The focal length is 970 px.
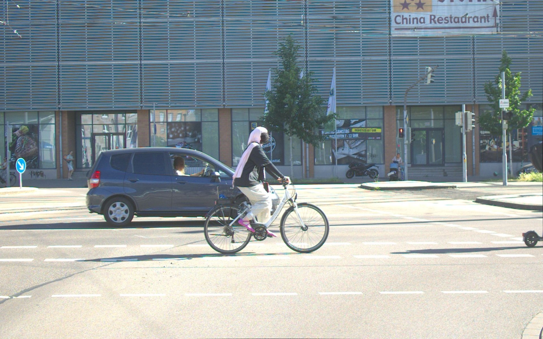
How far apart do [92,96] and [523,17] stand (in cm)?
2820

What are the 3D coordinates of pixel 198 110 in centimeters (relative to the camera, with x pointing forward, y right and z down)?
(6341, -469, -359)

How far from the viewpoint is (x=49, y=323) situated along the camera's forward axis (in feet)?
28.0

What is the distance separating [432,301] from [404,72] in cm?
5318

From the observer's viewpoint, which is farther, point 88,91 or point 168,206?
point 88,91

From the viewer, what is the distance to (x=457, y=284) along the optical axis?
11.2 meters

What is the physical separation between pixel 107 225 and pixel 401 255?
6.74 metres

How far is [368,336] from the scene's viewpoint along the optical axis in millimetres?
8110

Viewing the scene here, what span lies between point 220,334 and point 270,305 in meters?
1.60

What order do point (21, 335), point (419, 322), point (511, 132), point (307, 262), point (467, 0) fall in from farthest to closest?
point (467, 0) > point (511, 132) > point (307, 262) > point (419, 322) > point (21, 335)

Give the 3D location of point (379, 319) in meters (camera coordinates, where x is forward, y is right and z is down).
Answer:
(8.92, 1.01, 1.41)

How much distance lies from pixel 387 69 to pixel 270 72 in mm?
7511

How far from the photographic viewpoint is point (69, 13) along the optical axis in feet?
207

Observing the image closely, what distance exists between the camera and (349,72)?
205 feet

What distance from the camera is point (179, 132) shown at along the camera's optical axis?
63356 mm

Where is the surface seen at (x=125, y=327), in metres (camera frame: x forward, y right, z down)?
(8.43, -1.25, 1.39)

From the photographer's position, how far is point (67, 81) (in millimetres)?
63138

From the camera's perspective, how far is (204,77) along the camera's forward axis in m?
62.7

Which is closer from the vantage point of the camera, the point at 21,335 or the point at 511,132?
the point at 21,335

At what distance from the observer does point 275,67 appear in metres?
62.5

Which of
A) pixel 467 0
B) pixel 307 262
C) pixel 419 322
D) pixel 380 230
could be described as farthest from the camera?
pixel 467 0

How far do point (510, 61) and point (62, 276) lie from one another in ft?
151

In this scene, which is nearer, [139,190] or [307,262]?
[307,262]
